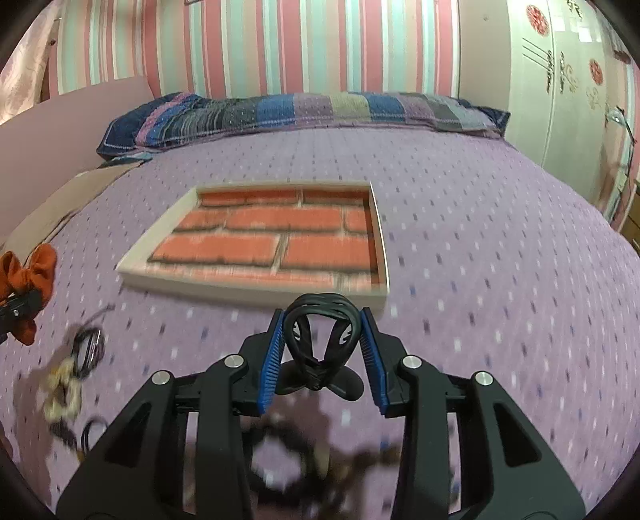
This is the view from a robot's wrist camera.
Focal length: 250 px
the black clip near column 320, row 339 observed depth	21.1 centimeters
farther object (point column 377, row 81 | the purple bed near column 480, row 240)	Point column 377, row 81
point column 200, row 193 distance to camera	43.2 centimeters
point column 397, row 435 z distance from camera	13.7 centimeters
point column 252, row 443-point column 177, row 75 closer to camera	Point column 252, row 443
